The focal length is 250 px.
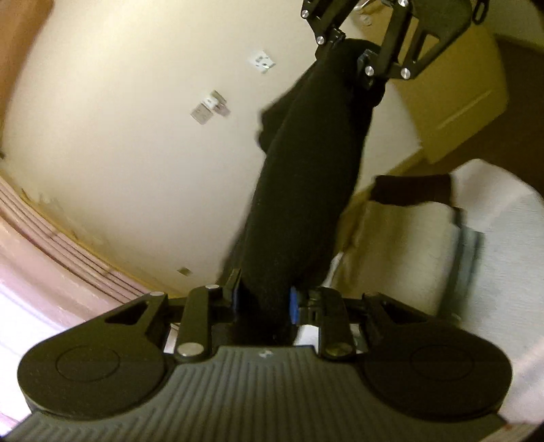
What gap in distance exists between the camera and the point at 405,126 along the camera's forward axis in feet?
3.36

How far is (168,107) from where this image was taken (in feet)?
3.14

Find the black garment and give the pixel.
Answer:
[306,190]

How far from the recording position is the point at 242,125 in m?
1.03

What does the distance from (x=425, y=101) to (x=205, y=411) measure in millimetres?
1292

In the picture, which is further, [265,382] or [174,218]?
[174,218]

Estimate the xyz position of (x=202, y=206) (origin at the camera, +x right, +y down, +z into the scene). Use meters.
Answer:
(-0.338, -0.079, 1.285)

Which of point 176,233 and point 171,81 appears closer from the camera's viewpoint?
point 171,81

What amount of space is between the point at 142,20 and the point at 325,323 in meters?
1.19

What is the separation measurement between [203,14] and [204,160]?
0.67 metres

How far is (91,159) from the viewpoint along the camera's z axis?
106.9cm

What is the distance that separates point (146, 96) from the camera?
916 mm

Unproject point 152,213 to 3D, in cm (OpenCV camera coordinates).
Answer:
(-63.4, -4.8, 129.6)

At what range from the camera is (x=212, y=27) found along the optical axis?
2.483 ft

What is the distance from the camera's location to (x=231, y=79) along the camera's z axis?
2.963 ft

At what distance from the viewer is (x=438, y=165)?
106.0 cm

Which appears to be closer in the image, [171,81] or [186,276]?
[171,81]

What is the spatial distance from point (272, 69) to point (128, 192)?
94.4 centimetres

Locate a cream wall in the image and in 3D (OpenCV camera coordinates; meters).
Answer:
(129, 163), at (-0.685, -0.292, 1.104)
